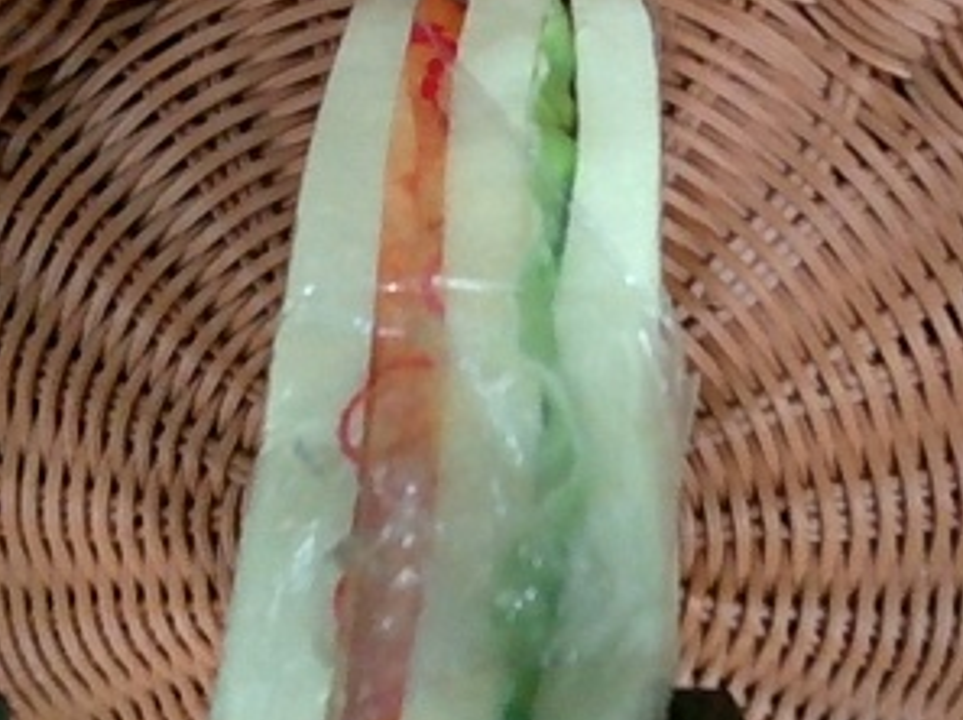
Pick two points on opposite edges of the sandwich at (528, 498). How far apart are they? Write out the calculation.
True span: about 5.2 cm
Endpoints: (260, 453), (675, 524)
Span in the image = sqrt((675 - 260)^2 + (524 - 453)^2) = 421 px
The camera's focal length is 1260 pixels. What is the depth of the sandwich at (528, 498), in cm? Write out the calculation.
Depth = focal length * true span / span in the image = 1260 * 5.2 / 421 = 15.6 cm
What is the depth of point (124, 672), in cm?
24.1
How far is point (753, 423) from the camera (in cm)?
21.5
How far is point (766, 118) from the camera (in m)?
0.207
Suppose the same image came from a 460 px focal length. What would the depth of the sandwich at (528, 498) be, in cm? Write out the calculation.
Depth = focal length * true span / span in the image = 460 * 5.2 / 421 = 5.7 cm
